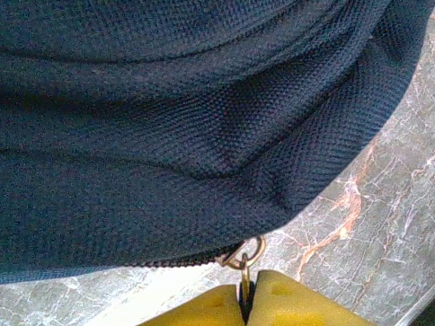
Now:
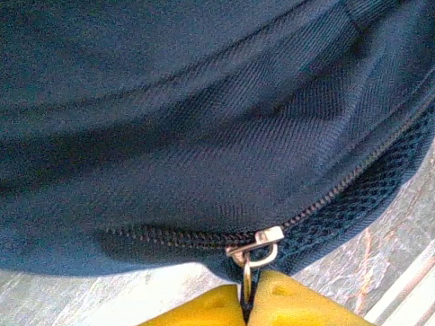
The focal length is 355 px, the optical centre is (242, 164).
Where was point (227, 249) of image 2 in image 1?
moved
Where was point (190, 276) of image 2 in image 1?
out of view
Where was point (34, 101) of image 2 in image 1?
out of view
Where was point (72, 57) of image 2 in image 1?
out of view
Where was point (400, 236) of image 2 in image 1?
out of view
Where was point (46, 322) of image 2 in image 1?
out of view
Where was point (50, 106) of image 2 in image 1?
out of view
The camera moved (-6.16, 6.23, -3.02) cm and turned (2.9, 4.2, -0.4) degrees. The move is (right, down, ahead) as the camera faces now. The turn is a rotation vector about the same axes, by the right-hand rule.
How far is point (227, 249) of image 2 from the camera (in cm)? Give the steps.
Match in image 1: it moved, so can't triangulate
Depth ≈ 10.0 cm
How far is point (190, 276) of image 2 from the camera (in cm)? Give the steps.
Match in image 1: out of view, so can't triangulate
Depth ≈ 17.2 cm
